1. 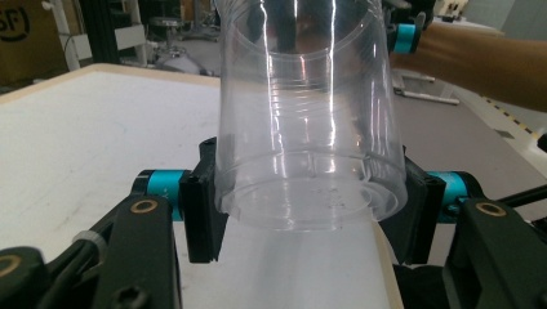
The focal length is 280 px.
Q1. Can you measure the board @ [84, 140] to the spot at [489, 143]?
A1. 256.0 centimetres.

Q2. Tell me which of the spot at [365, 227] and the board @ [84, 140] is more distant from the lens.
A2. The board @ [84, 140].

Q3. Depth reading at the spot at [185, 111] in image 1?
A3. 44.0 centimetres.

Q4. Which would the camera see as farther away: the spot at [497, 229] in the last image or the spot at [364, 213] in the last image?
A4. The spot at [364, 213] in the last image.

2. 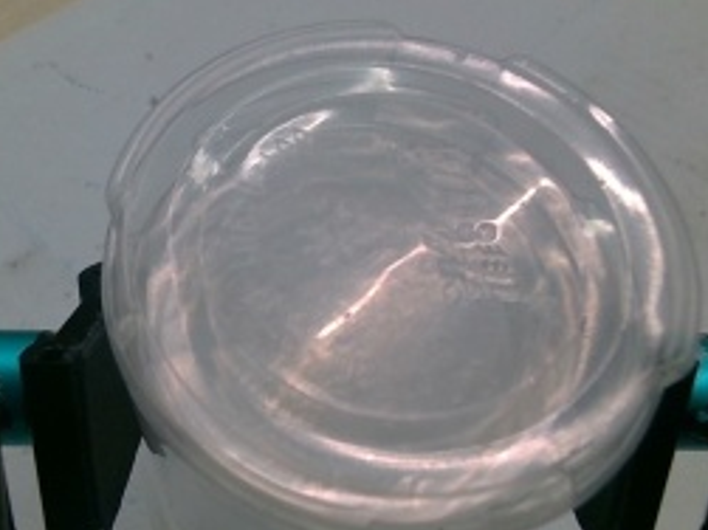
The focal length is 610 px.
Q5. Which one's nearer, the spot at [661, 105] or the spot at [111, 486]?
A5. The spot at [111, 486].

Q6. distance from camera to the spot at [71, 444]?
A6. 7.8 centimetres.

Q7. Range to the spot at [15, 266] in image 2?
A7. 24.9 centimetres.

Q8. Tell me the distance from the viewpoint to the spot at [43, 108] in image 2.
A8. 29.5 centimetres.

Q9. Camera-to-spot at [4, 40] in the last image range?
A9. 31.6 centimetres.

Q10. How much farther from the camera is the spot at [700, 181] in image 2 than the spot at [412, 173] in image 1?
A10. 23.1 centimetres.

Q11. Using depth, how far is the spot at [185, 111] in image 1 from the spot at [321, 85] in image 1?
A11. 38.9 centimetres.

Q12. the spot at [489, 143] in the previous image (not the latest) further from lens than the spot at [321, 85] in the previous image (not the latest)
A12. Yes.

